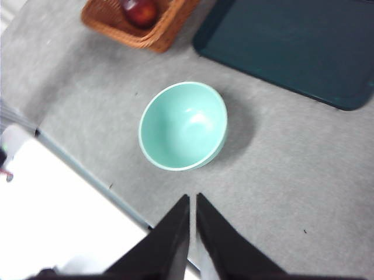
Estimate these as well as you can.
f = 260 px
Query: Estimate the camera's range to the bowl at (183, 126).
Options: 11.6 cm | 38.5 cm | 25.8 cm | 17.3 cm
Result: 38.5 cm
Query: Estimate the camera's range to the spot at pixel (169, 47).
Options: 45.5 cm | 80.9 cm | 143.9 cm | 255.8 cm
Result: 45.5 cm
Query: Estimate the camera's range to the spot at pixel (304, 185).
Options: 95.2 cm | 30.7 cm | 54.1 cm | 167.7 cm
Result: 30.7 cm
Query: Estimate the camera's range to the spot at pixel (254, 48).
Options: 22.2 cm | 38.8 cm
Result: 38.8 cm
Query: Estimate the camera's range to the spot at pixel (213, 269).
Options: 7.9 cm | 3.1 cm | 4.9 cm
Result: 7.9 cm
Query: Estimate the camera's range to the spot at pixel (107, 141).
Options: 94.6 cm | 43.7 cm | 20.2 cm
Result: 43.7 cm
